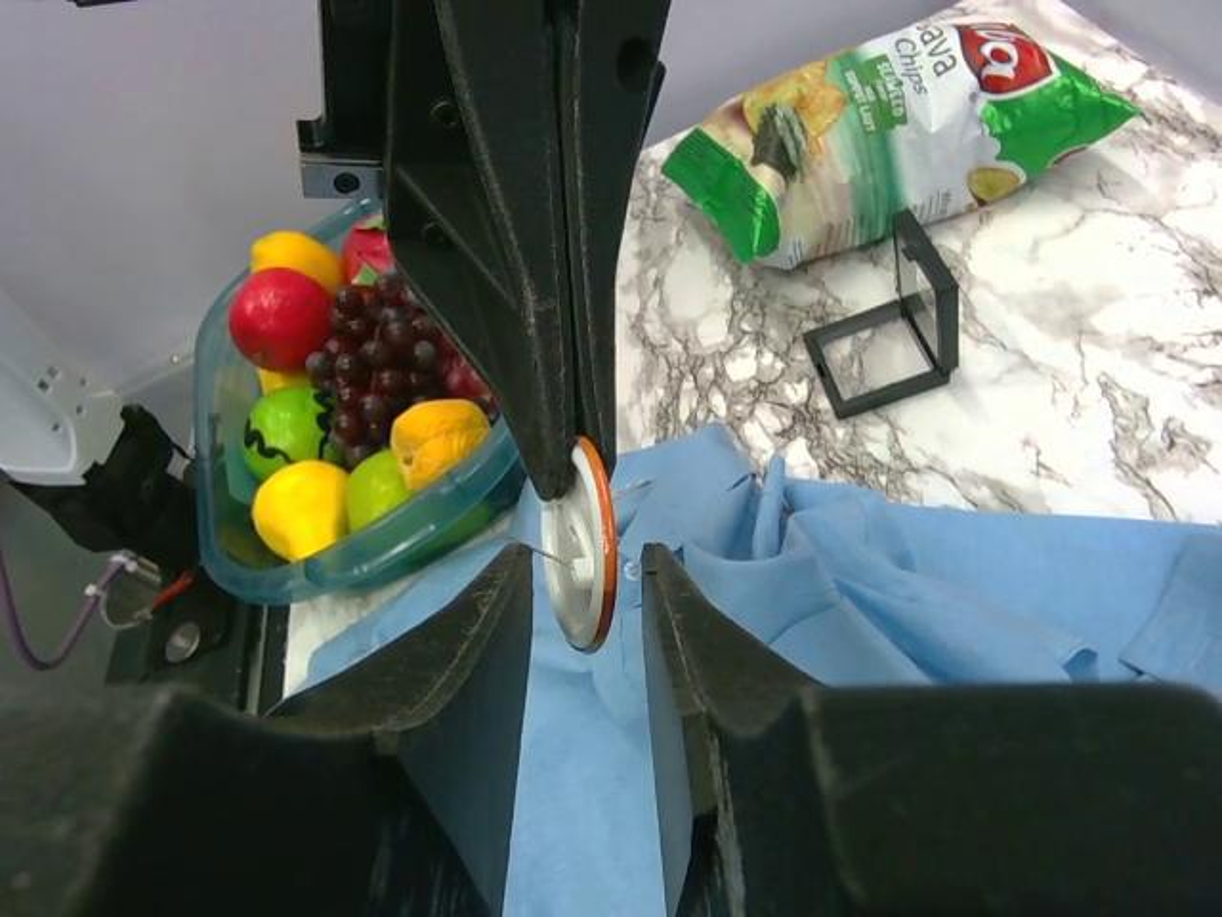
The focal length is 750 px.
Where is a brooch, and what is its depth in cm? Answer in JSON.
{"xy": [583, 545], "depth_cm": 14.1}
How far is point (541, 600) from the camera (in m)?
0.438
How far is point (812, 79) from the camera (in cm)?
47.4
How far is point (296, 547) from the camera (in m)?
0.478
